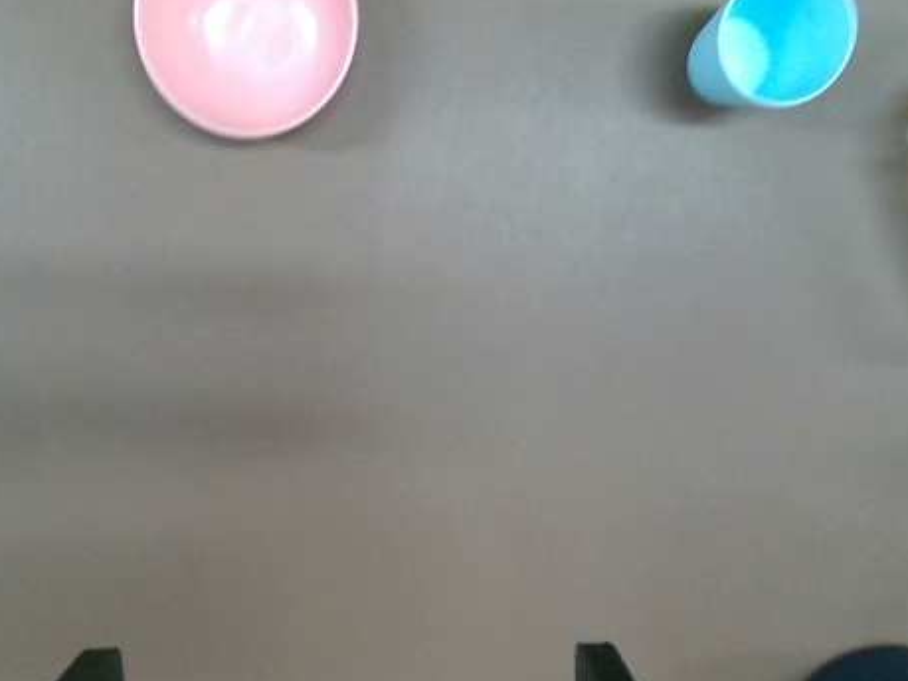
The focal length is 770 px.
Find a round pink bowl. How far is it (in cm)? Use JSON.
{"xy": [248, 10], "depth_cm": 49.5}
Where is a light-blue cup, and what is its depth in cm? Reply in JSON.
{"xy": [780, 44], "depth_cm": 49.1}
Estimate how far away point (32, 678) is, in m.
0.621
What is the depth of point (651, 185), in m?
0.528
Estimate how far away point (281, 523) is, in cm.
58.7
